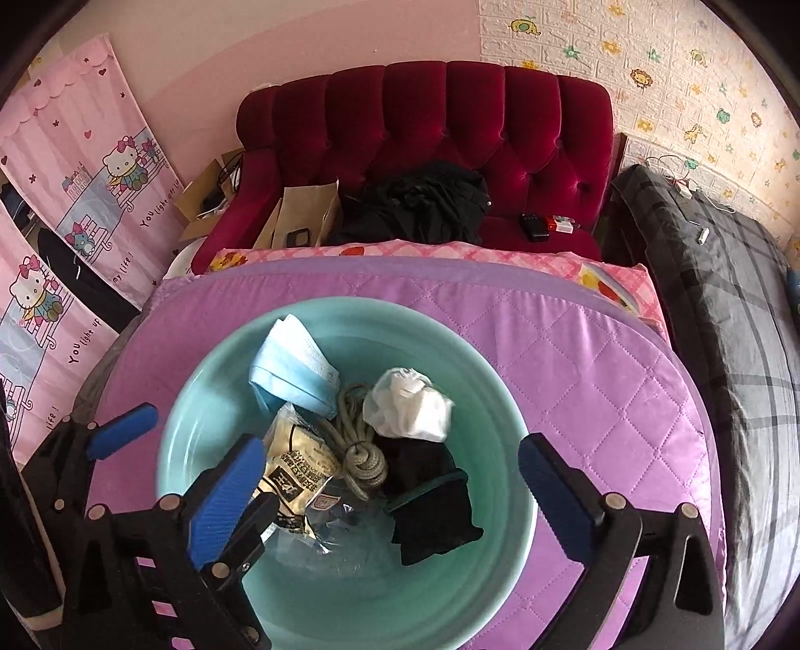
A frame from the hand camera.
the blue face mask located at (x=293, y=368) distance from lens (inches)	8
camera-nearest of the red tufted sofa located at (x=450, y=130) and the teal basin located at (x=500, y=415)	teal basin
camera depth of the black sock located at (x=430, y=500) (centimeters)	17
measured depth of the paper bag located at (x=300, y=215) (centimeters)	90
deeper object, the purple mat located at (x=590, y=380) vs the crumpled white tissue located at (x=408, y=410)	purple mat
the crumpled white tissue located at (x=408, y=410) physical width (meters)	0.04
